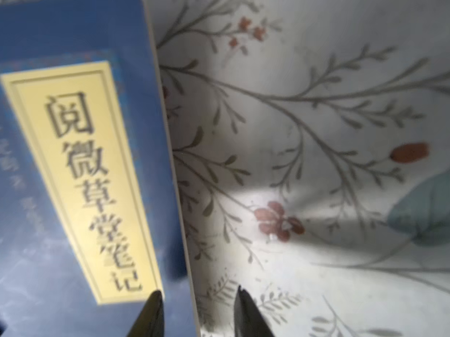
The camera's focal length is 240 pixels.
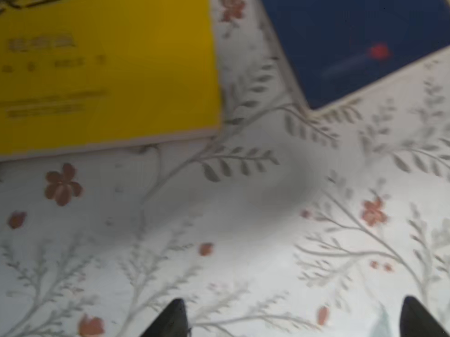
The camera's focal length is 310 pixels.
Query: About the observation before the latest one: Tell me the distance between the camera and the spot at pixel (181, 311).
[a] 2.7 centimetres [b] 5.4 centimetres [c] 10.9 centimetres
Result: c
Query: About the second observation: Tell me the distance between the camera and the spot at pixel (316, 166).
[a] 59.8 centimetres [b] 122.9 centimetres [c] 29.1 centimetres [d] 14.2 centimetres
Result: d
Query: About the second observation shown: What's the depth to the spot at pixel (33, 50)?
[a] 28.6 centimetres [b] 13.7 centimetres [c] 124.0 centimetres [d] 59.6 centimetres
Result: b
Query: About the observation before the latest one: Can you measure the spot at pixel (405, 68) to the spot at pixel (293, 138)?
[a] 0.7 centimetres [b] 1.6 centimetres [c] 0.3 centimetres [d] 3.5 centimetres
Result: d
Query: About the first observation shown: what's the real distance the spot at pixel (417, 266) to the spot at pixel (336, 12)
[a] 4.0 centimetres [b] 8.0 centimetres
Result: b
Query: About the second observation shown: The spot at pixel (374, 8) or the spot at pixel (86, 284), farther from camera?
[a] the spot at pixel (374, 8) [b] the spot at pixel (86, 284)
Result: b
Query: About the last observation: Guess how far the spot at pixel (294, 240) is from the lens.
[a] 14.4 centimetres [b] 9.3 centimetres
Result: a
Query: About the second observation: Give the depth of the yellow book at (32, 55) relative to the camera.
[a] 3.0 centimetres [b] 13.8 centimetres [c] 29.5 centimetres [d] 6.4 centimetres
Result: b
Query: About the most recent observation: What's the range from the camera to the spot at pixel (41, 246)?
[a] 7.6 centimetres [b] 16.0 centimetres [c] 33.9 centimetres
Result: b
